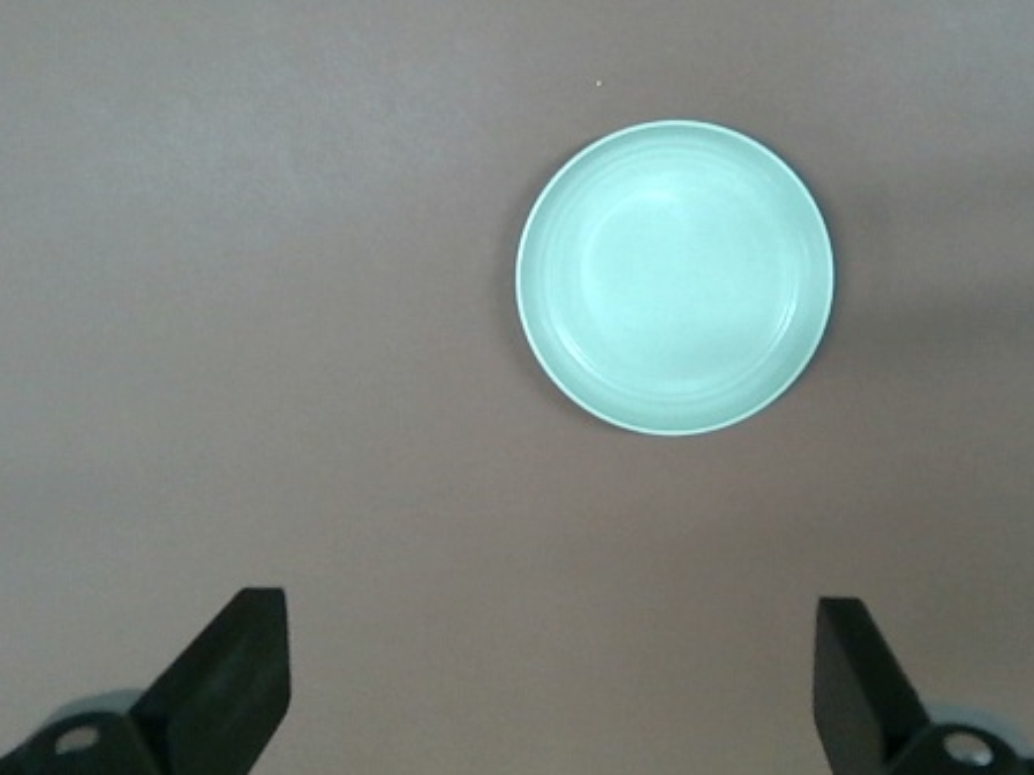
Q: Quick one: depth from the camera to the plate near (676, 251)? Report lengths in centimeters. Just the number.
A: 53.0
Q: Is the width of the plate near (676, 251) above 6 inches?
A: yes
